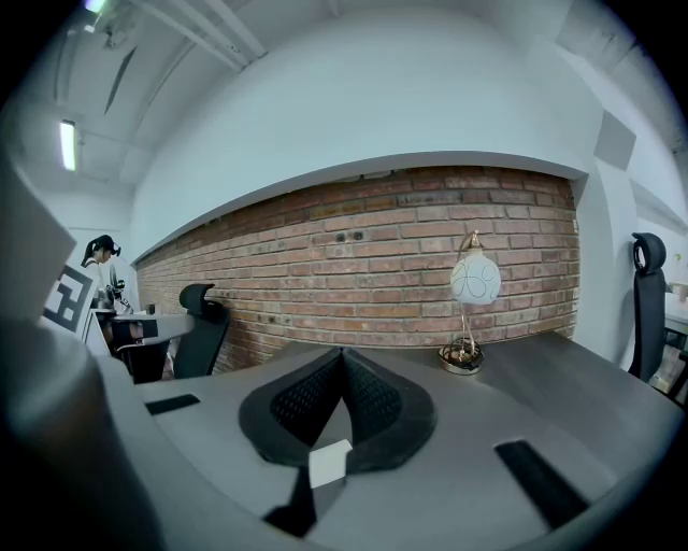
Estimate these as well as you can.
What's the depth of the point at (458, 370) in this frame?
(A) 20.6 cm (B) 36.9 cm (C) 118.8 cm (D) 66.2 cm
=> B
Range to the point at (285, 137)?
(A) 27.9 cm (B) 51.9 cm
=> B
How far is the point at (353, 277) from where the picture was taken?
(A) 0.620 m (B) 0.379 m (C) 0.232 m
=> A
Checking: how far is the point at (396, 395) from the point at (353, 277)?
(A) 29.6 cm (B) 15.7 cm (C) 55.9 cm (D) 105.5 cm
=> C
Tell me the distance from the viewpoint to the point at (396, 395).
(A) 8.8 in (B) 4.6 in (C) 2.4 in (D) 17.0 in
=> C
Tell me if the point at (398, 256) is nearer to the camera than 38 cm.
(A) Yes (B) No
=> B
